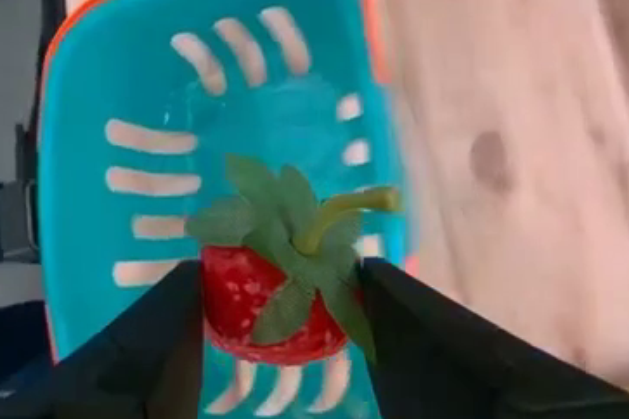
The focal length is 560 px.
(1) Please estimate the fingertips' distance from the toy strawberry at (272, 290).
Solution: About 0.4 inches.
